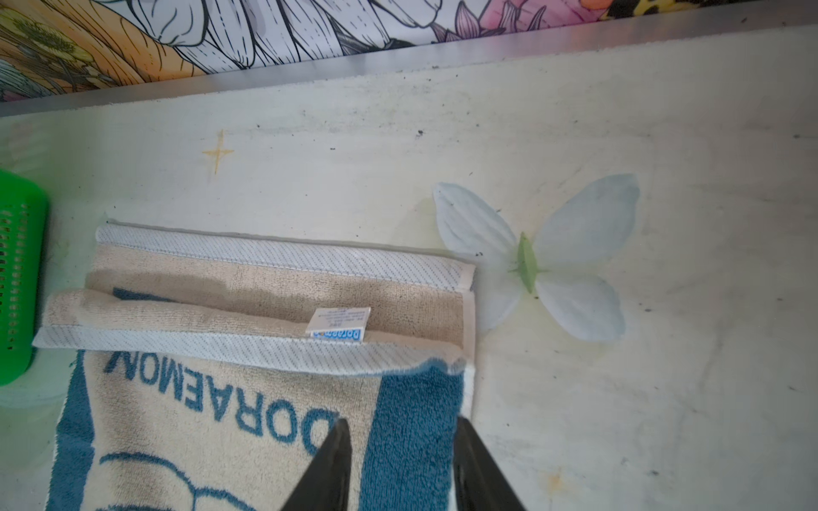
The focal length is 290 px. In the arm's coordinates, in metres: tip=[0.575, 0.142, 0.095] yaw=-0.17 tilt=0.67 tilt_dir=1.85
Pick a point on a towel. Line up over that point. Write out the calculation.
Towel: at (208, 398)
Spot straight below the gripper: (441, 380)
Error right in the image: about -0.170 m
Error up in the image: about -0.021 m
Image right, in the arm's axes = (cos(yaw), sin(yaw)) = (cos(-0.17), sin(-0.17)) = (0.986, -0.169)
Image up, in the arm's axes = (-sin(yaw), cos(yaw)) = (0.169, 0.986)
Move = error right * image right + error up * image up = -0.170 * (0.986, -0.169) + (-0.021) * (0.169, 0.986) = (-0.171, 0.008) m
New position = tip + move = (0.575, 0.142) + (-0.171, 0.008) = (0.404, 0.150) m
Length of the move = sqrt((-0.171)^2 + 0.008^2) = 0.171 m
Lined up already (within 0.02 m)? 0.171 >= 0.02, so no
